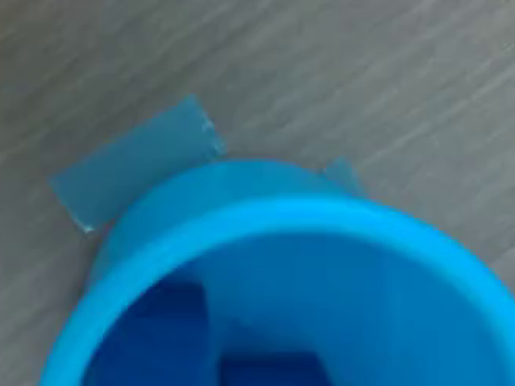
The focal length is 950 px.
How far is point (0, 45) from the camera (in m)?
0.24
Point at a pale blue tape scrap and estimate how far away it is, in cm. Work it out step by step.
Position in the image: (178, 140)
Opposite edges: (66, 207), (211, 122)
Size in the image = sqrt((211 - 66)^2 + (207 - 122)^2) = 168 px
Real size: about 4.4 cm
Distance from the camera = focal length * real size / size in the image = 950 * 4.4 / 168 = 24.9 cm
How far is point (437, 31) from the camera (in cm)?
24.4
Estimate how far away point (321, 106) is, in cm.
24.6
